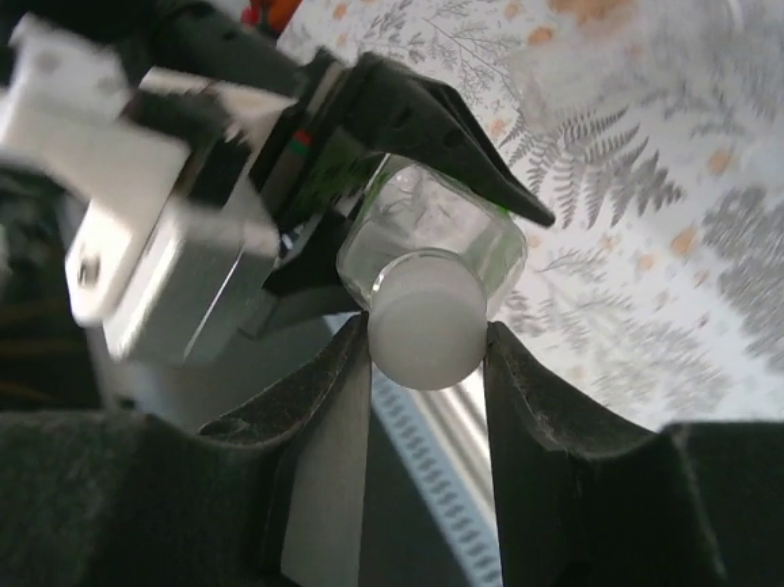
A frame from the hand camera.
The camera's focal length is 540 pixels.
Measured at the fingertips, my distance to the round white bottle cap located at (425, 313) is 1.5 cm.
